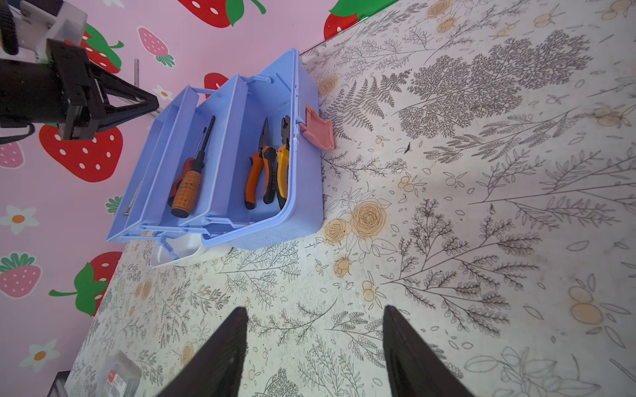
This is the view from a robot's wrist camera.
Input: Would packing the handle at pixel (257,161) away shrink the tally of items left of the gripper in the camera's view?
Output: yes
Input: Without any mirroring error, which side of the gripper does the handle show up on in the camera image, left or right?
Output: left
